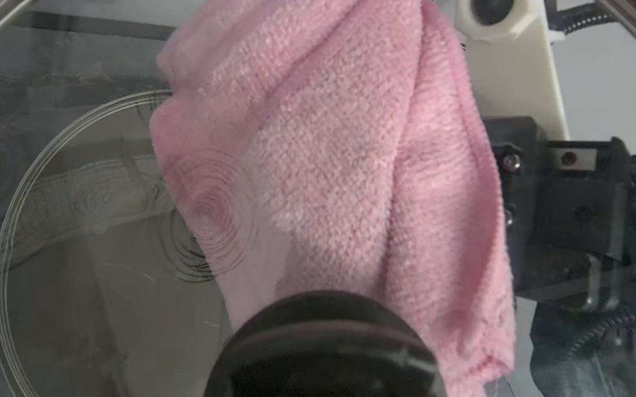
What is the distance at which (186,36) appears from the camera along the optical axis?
0.14 meters

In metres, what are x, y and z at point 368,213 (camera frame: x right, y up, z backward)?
(0.014, -0.003, -0.119)

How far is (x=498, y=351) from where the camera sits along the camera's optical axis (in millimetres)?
120

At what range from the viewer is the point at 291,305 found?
9.2 centimetres

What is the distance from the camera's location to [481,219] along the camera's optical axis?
0.12 m

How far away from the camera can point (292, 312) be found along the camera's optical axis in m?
0.09

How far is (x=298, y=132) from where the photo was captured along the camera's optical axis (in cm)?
12.4

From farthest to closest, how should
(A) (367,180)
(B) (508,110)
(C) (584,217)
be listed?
1. (B) (508,110)
2. (C) (584,217)
3. (A) (367,180)

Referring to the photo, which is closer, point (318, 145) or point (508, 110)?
point (318, 145)

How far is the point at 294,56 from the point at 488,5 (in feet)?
0.37

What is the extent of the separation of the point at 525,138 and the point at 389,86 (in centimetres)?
7.4

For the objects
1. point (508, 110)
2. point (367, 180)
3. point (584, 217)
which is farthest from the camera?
point (508, 110)

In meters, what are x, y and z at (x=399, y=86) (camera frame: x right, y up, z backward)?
(0.025, 0.032, -0.122)

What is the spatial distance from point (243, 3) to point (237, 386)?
0.10m

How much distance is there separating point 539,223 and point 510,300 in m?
0.07

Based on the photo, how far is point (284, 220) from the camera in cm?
12.5

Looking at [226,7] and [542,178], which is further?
[542,178]

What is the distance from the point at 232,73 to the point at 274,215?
4.3 centimetres

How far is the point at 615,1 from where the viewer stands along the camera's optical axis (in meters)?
0.13

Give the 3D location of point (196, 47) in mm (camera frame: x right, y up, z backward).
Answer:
(-41, 48, -136)

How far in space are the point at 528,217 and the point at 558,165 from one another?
2.8 cm

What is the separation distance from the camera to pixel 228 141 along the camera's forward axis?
0.13 m
